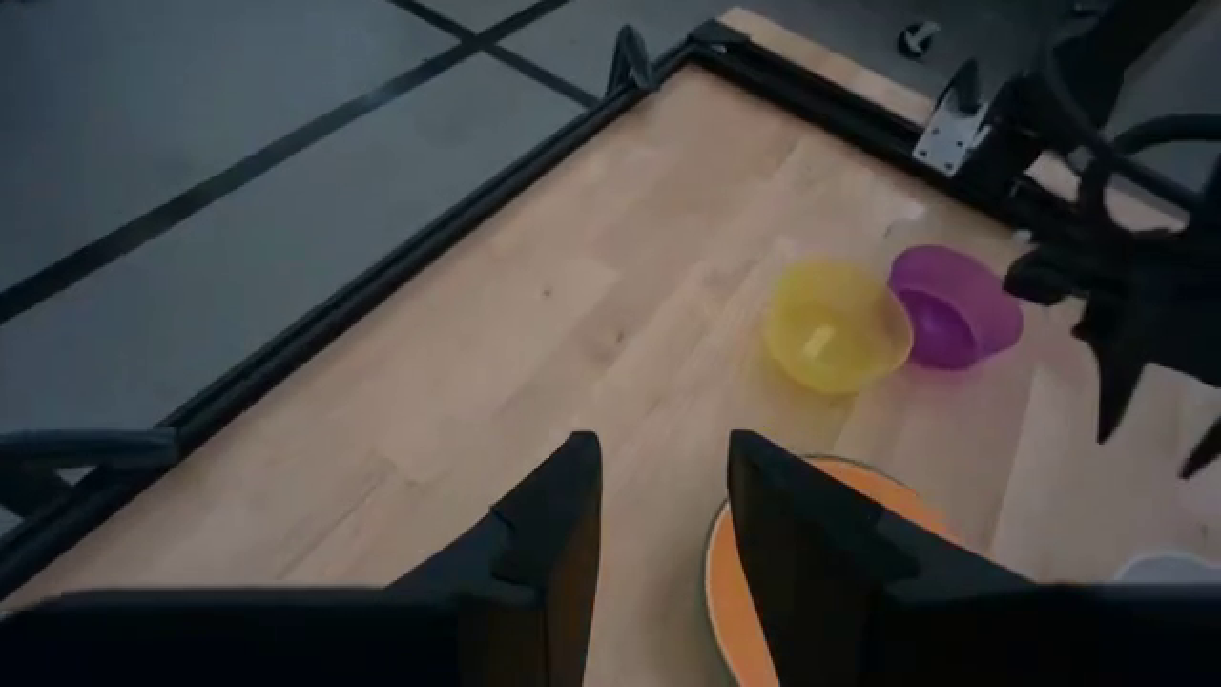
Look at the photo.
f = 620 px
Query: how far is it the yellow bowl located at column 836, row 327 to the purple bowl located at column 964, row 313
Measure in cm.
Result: 12.1 cm
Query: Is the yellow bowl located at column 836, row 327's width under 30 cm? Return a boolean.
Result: True
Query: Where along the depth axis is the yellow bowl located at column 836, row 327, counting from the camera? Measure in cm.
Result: 53.8 cm
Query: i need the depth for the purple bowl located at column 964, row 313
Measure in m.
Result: 0.550 m
